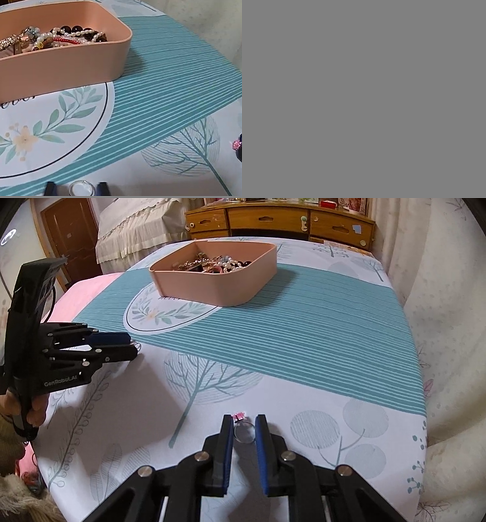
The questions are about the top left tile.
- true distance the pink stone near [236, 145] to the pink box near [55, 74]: 18.9 cm
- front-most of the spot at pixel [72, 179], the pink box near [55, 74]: The spot at pixel [72, 179]
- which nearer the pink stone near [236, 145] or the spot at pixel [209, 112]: The pink stone near [236, 145]
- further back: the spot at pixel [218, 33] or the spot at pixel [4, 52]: The spot at pixel [218, 33]
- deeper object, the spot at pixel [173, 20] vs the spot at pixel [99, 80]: The spot at pixel [173, 20]
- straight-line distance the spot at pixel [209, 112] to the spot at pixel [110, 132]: 11.9 cm
